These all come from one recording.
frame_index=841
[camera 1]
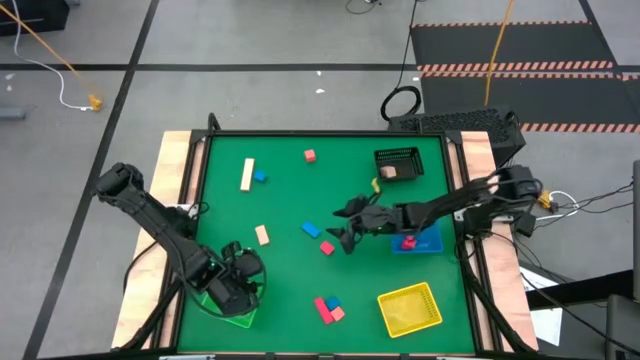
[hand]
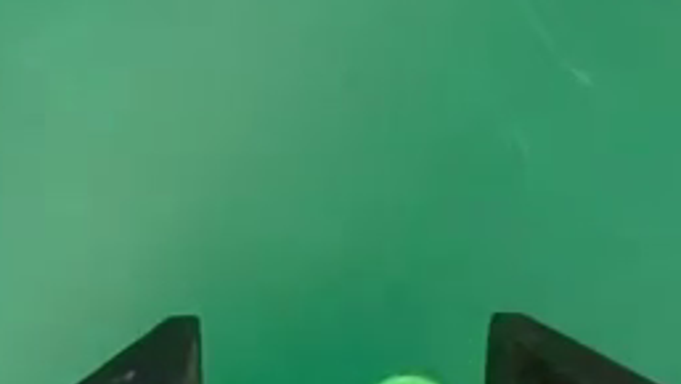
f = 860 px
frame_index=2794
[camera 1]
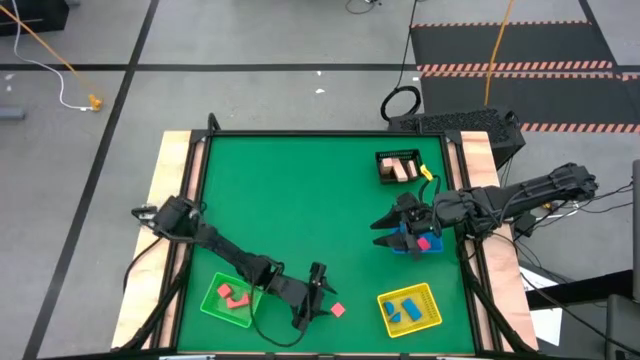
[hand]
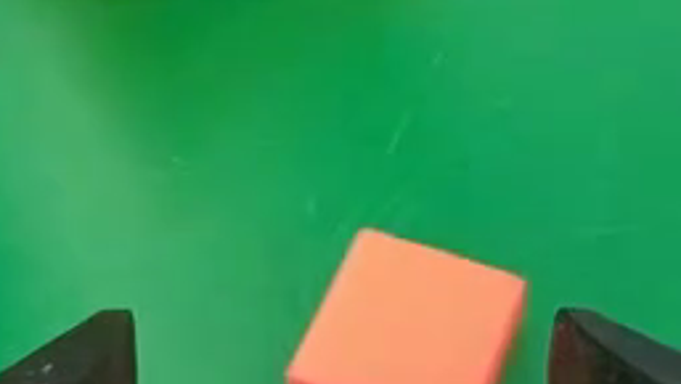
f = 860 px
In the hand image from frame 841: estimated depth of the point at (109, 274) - 21.7 cm.
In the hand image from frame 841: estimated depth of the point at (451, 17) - 24.6 cm.
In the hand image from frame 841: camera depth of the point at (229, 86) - 23.0 cm.
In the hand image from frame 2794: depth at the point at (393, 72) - 20.3 cm.
